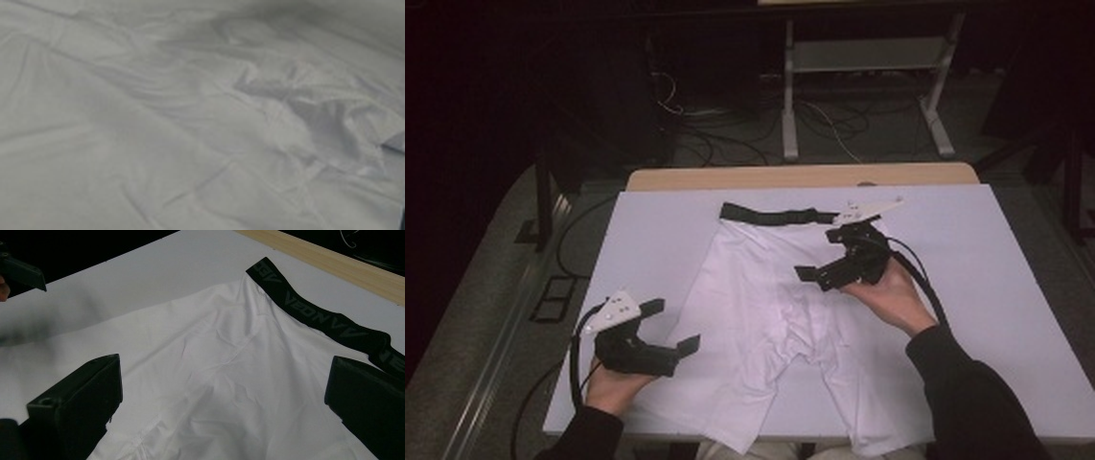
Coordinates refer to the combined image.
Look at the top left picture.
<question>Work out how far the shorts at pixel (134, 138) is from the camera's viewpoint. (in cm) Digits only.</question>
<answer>22.0</answer>
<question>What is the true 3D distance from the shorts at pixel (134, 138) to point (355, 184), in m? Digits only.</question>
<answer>0.108</answer>
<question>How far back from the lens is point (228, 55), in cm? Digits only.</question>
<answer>29.1</answer>
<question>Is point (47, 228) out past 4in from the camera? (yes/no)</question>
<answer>yes</answer>
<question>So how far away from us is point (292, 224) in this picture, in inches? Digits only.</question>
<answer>8.0</answer>
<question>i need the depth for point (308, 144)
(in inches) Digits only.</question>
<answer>9.6</answer>
